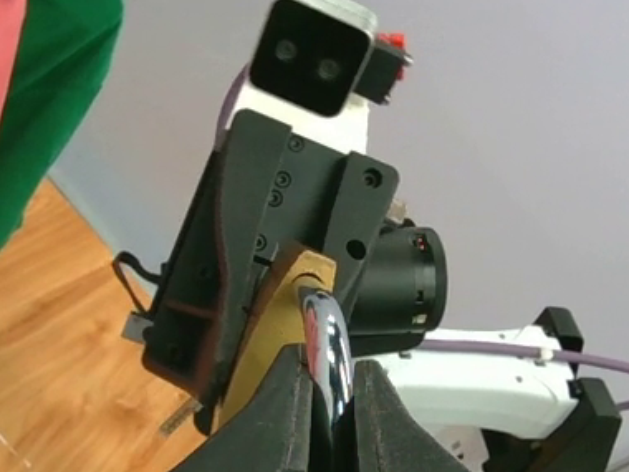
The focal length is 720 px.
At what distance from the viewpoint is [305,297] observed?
0.523 feet

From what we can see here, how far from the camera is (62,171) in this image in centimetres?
94.4

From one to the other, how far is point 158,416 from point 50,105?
0.384 m

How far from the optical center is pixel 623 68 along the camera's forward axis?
0.714 metres

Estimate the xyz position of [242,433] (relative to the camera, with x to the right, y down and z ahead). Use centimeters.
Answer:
(-1.0, 2.7, 9.5)

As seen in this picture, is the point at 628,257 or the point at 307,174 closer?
the point at 307,174

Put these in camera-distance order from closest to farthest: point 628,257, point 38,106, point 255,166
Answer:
point 255,166, point 38,106, point 628,257

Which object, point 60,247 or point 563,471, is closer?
point 563,471

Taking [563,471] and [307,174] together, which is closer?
[307,174]

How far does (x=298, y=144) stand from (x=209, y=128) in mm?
613

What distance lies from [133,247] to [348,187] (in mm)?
734

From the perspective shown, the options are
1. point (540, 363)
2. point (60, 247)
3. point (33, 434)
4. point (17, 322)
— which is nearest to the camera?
point (540, 363)

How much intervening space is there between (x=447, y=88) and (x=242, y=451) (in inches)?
28.45

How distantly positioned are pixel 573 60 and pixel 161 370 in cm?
62.3

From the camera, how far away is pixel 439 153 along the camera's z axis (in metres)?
0.794

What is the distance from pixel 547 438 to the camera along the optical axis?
470mm

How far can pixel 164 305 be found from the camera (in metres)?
0.247

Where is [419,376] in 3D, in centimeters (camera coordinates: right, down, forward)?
(6.2, 8.3, 41.6)

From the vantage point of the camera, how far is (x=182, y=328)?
24.1 centimetres

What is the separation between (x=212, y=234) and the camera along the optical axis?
257mm

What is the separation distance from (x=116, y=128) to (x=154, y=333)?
70.7 cm

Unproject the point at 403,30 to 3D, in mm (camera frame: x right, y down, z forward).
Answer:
(94, -216, 766)

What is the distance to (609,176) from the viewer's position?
74.8 cm
